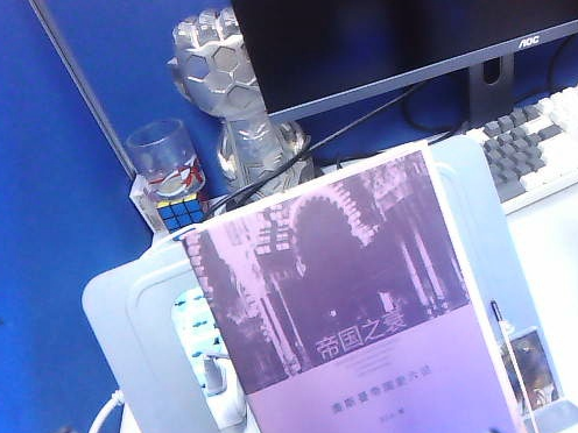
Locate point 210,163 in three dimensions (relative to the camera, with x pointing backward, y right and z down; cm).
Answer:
(-79.9, -11.6, -7.9)

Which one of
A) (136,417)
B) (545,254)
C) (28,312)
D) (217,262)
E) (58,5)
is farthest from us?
(58,5)

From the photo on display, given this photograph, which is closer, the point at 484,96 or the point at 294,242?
the point at 294,242

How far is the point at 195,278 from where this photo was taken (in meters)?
0.32

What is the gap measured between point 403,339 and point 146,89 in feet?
1.80

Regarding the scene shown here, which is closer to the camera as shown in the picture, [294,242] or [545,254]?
[294,242]

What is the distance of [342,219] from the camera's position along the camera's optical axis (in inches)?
11.91

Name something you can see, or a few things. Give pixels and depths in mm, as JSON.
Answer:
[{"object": "purple book", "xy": [354, 340], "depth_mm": 312}]

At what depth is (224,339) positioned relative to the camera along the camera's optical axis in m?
0.30

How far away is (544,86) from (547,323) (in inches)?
16.65

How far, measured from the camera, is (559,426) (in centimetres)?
36.7

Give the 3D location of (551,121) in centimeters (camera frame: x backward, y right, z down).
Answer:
(-67.2, 34.3, -12.4)

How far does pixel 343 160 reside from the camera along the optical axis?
81.4 cm

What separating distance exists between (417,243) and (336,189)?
59mm

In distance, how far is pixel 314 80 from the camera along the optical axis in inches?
23.40

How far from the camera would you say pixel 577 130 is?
653mm

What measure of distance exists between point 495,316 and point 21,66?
538mm

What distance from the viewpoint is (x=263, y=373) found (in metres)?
0.31
